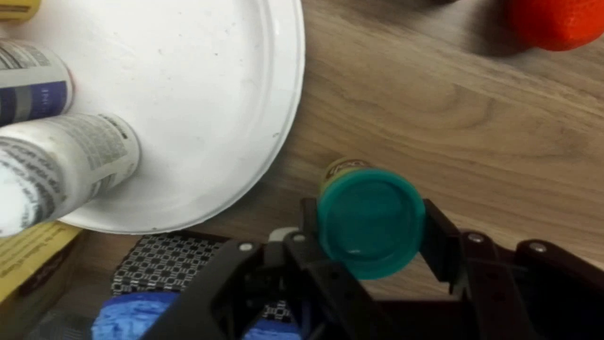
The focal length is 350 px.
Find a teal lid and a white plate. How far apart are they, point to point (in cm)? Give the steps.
Teal lid: at (370, 209), depth ≈ 15.6 cm
White plate: at (187, 65), depth ≈ 20.1 cm
Gap in the image plane ≈ 12.5 cm
Depth gap = 20.1 - 15.6 = 4.5 cm
Distance = √(gap in the image plane² + depth gap²) = √(12.5² + 4.5²) = 13.3 cm
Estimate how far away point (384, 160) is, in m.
0.223
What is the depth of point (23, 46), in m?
0.179
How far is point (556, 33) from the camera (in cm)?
16.7
